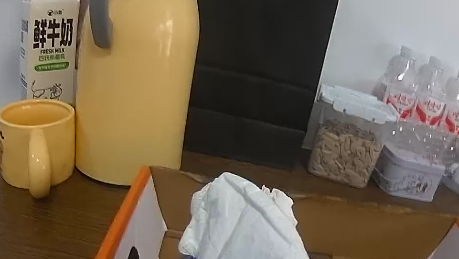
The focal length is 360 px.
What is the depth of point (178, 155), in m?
0.445
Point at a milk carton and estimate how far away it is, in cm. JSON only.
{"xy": [48, 40], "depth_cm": 39.7}
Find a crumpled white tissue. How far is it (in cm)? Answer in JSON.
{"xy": [245, 253], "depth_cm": 13.3}
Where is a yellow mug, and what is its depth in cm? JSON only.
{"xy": [33, 143], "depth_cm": 30.2}
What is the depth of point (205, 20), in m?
0.462
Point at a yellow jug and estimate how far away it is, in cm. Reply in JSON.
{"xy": [136, 62], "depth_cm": 33.9}
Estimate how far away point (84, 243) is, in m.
0.298
